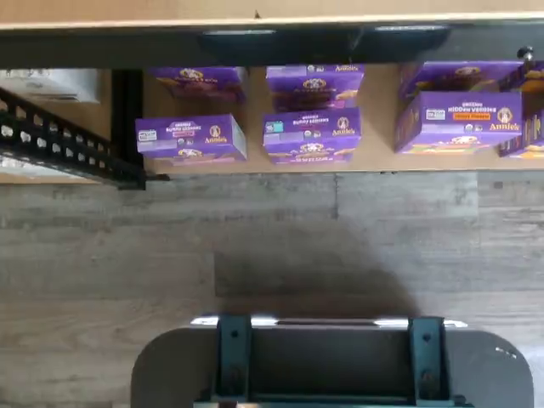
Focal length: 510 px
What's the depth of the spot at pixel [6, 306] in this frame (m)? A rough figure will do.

About 1.03 m from the camera.

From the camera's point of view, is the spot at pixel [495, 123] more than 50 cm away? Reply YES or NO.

YES

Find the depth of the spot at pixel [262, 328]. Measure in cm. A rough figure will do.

66 cm, roughly.

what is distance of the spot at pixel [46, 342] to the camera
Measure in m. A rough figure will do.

Its depth is about 1.02 m.

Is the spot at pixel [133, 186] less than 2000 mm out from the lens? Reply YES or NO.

YES

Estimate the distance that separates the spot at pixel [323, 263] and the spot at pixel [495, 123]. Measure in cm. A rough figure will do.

I get 41 cm.

